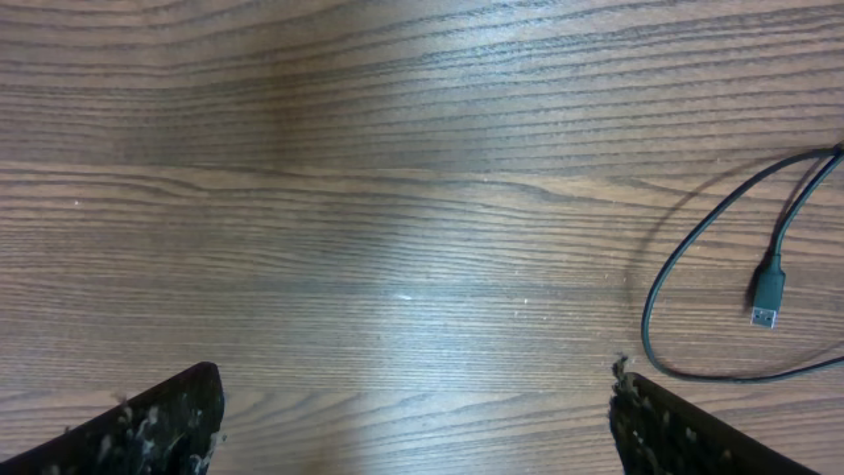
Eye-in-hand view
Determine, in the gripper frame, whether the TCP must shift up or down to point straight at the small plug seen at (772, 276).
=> down
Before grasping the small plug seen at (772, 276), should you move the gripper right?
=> yes
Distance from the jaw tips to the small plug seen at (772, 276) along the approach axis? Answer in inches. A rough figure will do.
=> 6 in
